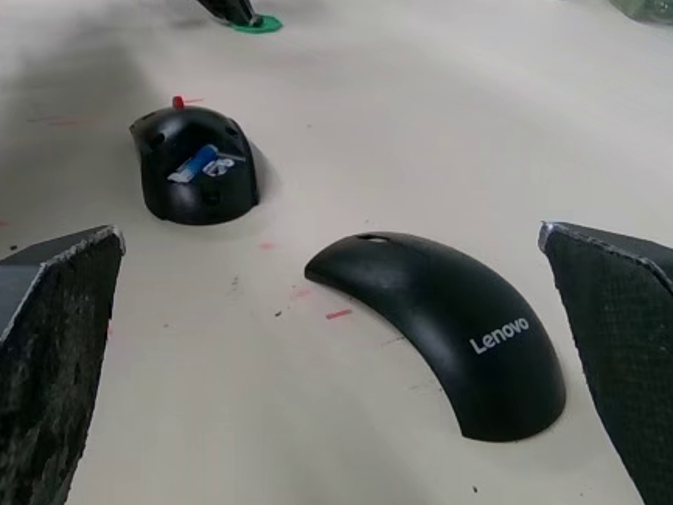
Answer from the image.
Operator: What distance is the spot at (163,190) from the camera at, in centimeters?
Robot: 29.1 cm
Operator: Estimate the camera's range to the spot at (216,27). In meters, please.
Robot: 0.524 m
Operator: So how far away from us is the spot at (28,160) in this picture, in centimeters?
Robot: 33.6 cm
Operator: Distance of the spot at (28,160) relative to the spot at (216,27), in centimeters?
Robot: 25.1 cm
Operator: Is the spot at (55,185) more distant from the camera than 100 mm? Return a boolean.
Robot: true
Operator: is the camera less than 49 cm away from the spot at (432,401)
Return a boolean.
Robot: true
